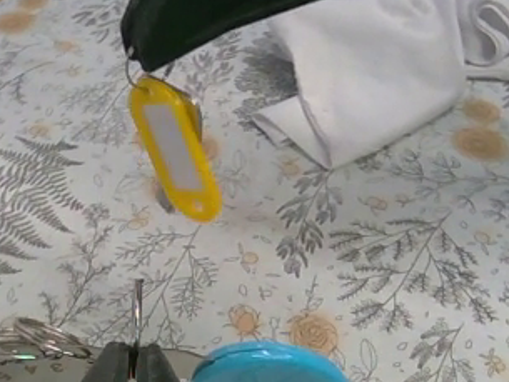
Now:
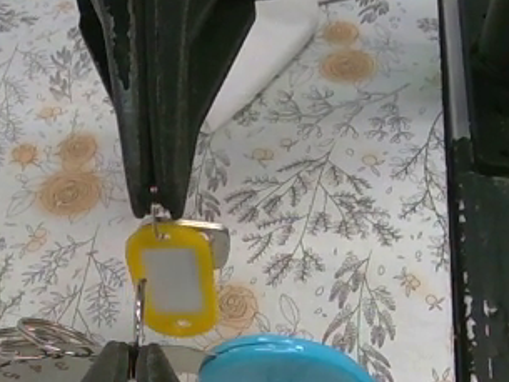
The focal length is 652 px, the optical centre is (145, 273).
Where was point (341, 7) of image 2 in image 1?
[487, 87]
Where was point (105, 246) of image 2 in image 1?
[204, 244]
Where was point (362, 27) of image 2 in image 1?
[504, 111]
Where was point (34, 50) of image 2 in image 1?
hidden
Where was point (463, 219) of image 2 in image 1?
out of view
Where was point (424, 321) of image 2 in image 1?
out of view
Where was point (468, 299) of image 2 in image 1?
out of view
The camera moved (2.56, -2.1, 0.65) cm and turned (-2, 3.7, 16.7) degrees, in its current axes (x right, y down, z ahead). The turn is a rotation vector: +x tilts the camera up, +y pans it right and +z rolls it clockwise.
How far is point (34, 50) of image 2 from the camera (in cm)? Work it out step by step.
Same point in image 1: hidden, so can't triangulate
Depth by eye: about 53.6 cm
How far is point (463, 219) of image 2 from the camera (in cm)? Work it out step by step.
Same point in image 1: out of view, so can't triangulate
Depth by eye: about 36.8 cm
